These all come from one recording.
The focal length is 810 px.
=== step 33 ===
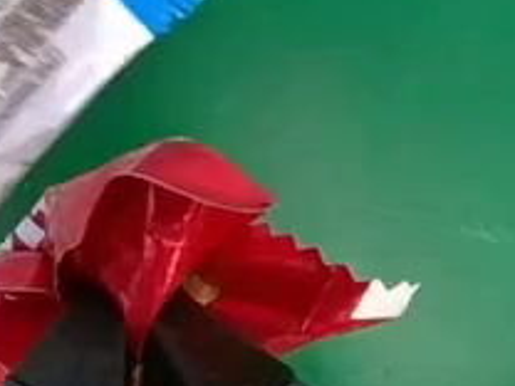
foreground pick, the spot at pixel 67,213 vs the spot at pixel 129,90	The spot at pixel 67,213.
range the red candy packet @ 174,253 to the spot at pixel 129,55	57 millimeters.
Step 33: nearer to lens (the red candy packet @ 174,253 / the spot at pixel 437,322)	The red candy packet @ 174,253.
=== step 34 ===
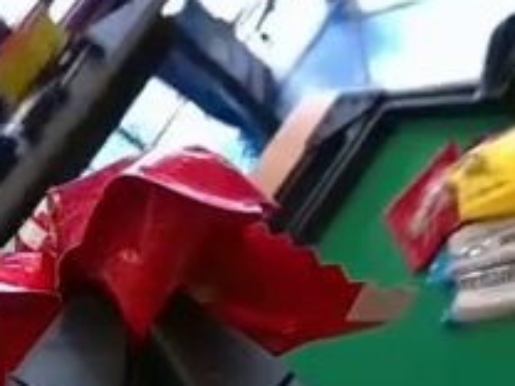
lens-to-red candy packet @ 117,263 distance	96 millimeters.
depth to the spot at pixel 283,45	3549 millimeters.
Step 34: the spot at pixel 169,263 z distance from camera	99 millimeters.
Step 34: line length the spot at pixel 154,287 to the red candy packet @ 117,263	6 millimeters.
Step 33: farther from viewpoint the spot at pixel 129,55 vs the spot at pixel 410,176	The spot at pixel 410,176.
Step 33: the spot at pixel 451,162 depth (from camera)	173 millimeters.
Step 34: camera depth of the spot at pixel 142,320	88 millimeters.
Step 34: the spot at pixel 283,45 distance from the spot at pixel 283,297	3495 millimeters.
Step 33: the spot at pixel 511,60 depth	167 millimeters.
